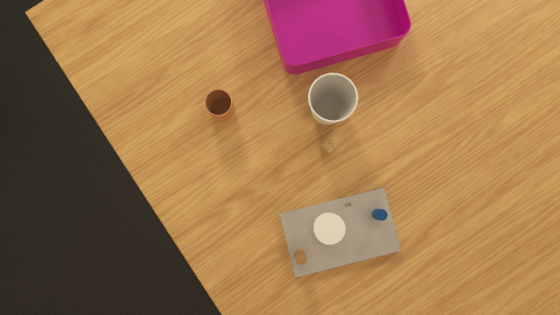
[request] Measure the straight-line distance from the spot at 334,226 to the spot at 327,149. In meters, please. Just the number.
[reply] 0.135
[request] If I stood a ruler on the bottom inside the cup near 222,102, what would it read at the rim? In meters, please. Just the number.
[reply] 0.061
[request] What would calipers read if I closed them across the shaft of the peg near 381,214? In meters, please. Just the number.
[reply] 0.019
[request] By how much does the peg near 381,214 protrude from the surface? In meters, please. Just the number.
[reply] 0.040
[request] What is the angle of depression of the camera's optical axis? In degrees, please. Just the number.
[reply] 85
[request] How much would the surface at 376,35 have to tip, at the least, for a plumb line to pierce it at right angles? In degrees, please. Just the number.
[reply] 0
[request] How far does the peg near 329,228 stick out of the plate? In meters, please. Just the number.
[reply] 0.018
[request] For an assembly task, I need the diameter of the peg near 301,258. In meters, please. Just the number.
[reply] 0.020
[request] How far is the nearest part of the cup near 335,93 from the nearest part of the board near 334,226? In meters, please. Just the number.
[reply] 0.131
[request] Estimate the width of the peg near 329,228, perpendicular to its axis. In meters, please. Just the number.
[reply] 0.054
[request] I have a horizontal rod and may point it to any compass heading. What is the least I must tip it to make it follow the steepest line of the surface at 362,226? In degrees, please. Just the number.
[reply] 0
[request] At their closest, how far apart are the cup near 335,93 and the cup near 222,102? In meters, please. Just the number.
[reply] 0.130
